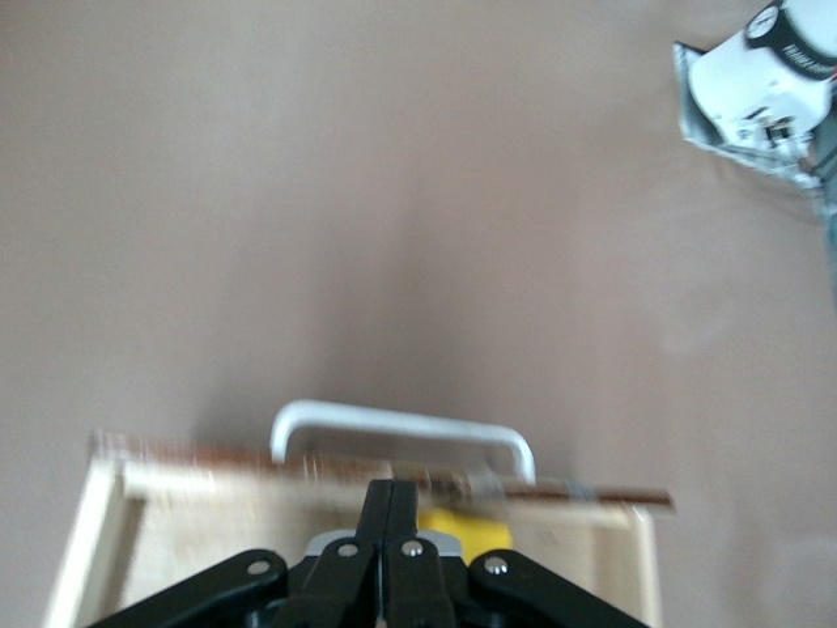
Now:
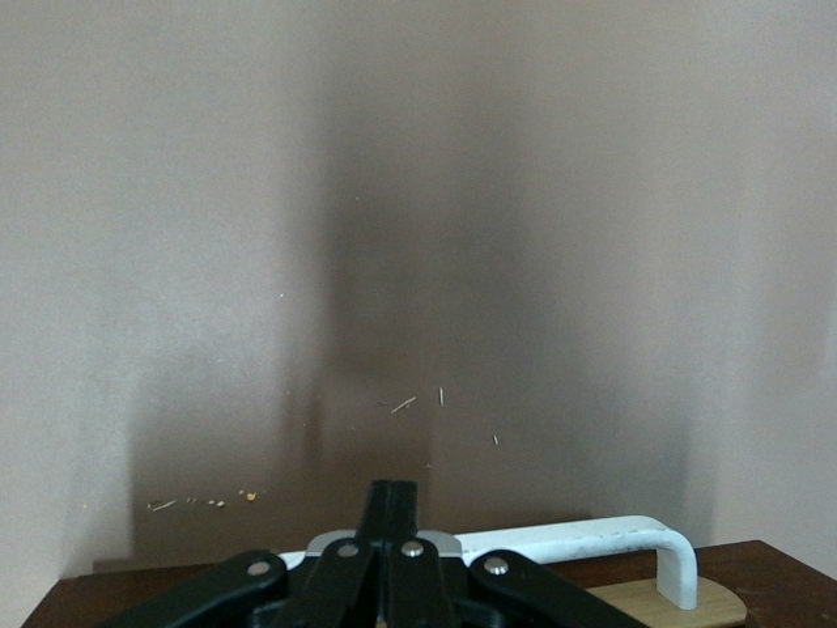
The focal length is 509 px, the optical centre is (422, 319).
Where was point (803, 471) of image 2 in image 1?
[678, 591]
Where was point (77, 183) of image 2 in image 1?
[194, 336]
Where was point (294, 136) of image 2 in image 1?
[322, 322]
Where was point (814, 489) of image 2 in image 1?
[689, 609]
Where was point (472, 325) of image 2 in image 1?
[423, 447]
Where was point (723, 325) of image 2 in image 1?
[600, 466]
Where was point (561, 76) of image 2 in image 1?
[482, 301]
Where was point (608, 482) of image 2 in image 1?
hidden
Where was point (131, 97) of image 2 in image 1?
[235, 294]
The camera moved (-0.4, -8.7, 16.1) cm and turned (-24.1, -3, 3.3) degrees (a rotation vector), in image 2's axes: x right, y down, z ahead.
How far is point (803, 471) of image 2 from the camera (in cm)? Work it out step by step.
In image 1: (678, 591)
Lens distortion: small
Corrected for the turn = (678, 591) rotated by (24.1, 3, -3.3) degrees = (689, 344)
Parallax in y = 344 − 471 = -127 px
Pixels from centre = 344 − 319 = 25 px
Depth = (focal length × move down − pixels from centre × move ahead) ÷ parallax = (509 × (-8.7) − 25 × 16.1) ÷ (-127) = (-4428.3 − 402.5) ÷ (-127) = -4830.8 ÷ (-127) = 38.0 cm
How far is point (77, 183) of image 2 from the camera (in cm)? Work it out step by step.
In image 1: (194, 336)
Lens distortion: small
Corrected for the turn = (194, 336) rotated by (24.1, 3, -3.3) degrees = (205, 127)
Parallax in x = 205 − 77 = 128 px
Pixels from centre = 205 − 422 = -217 px
Depth = (focal length × move right − pixels from centre × move ahead) ÷ parallax = (509 × (-0.4) − (-217) × 16.1) ÷ 128 = (-203.6 − (-3493.7)) ÷ 128 = 3290.1 ÷ 128 = 25.7 cm
